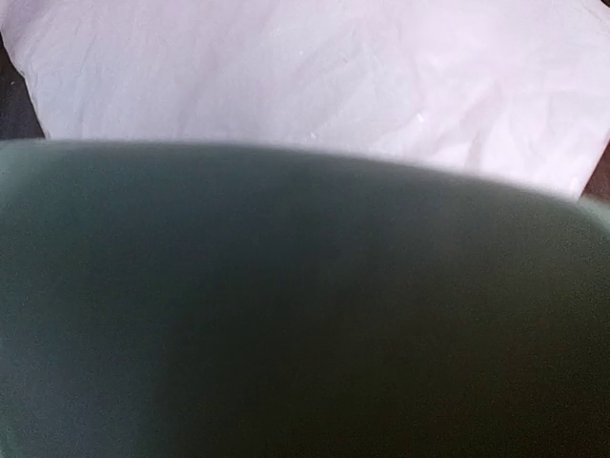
The distance between the lens and the spot at column 378, row 98 is 4.1 inches.
The actual distance between the spot at column 82, row 71 and the spot at column 339, row 57 is close to 5.4 inches.
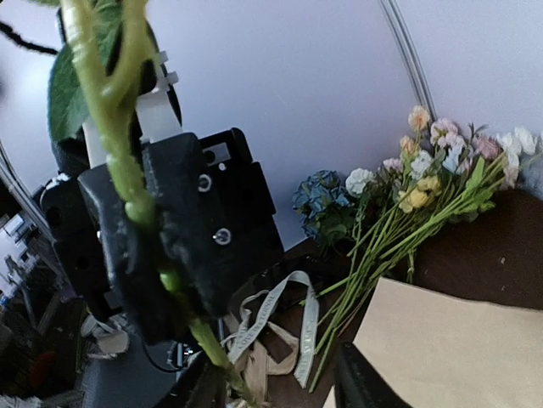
The distance between the lens and the spot at column 138, row 342 is 26.3 inches.
The actual distance between the spot at column 396, row 41 and the spot at column 293, row 183 is close to 18.0 inches.
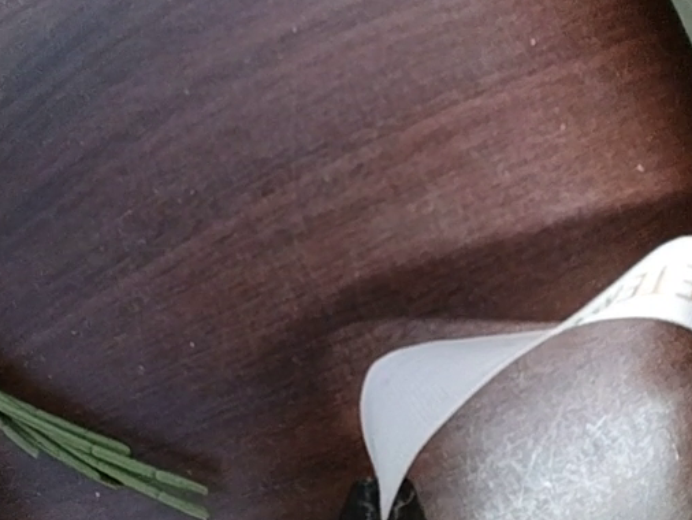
The distance between the lens and the spot at column 18, row 487 is 4.1 inches.
The actual distance between the spot at column 657, row 95 and the spot at column 118, row 323 is close to 6.2 inches.
